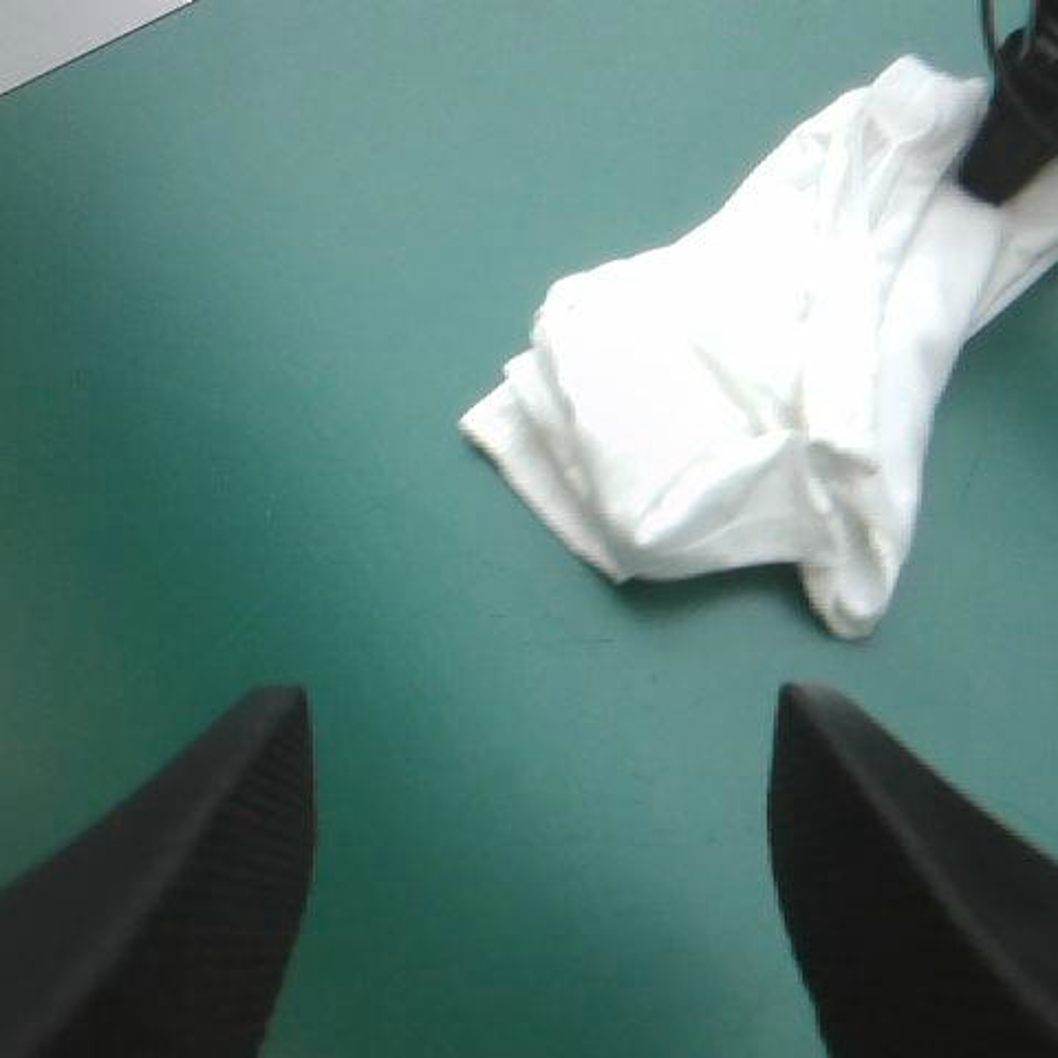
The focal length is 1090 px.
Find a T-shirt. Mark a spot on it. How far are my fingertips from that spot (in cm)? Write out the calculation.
Where the fingertips would meet: at (552, 761), depth ≈ 12.0 cm
T-shirt: at (746, 417), depth ≈ 45.3 cm
Ahead = object depth - fingertip depth = 45.3 - 12.0 = 33.3 cm
Right of the fingertips ≈ 8.5 cm
Down from the fingertips ≈ -5.5 cm
Straight-line distance = sqrt(ahead^2 + right^2 + down^2) = sqrt(33.3^2 + 8.5^2 + (-5.5)^2) = 34.8 cm
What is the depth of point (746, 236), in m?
0.499
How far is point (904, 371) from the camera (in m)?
0.454
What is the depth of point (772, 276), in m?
0.482
